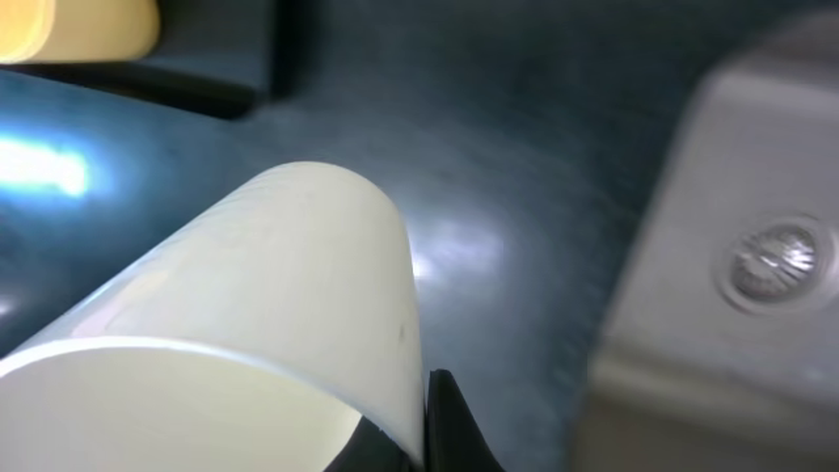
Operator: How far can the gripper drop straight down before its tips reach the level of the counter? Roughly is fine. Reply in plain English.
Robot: The tips are 20 centimeters up.
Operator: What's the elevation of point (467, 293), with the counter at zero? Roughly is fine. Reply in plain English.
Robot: It's 0 centimeters up.
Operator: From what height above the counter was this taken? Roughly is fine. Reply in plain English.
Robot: The camera is at 28 centimeters.
